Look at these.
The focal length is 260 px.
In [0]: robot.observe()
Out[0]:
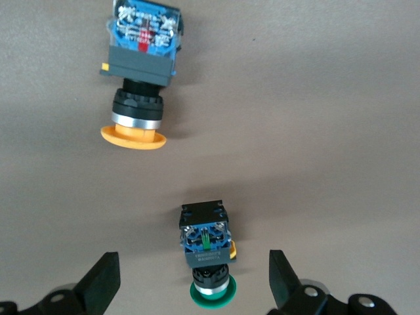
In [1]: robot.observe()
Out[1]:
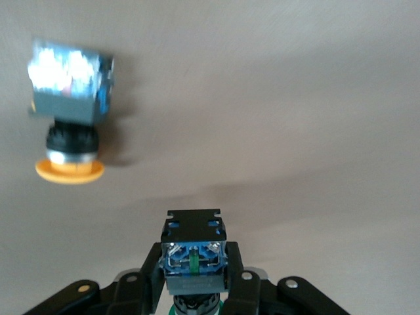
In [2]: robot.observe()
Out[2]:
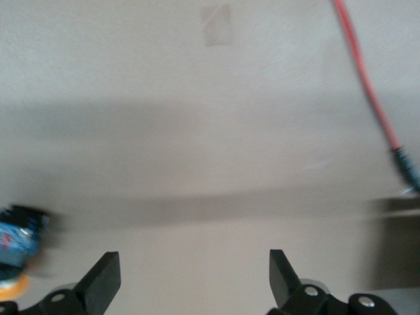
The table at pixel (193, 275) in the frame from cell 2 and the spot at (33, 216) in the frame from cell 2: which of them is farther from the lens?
table at pixel (193, 275) in the frame from cell 2

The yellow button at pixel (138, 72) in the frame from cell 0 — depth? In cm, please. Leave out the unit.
13.7

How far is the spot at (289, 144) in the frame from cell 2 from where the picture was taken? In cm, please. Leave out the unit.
23.6

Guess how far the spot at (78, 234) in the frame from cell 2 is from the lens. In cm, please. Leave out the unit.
24.9

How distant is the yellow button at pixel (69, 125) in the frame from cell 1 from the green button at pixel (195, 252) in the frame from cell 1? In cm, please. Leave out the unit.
10.4

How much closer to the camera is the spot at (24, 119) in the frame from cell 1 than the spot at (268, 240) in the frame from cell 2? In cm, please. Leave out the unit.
9.6

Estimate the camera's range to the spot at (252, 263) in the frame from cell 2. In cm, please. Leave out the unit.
27.1

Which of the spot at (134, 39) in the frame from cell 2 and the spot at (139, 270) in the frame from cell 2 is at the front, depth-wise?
spot at (134, 39) in the frame from cell 2

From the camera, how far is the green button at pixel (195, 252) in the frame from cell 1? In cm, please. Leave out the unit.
13.2

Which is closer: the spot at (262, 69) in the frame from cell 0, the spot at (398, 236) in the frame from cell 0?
spot at (262, 69) in the frame from cell 0

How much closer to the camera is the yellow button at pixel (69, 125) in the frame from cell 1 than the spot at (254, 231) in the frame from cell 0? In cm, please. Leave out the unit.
6.3

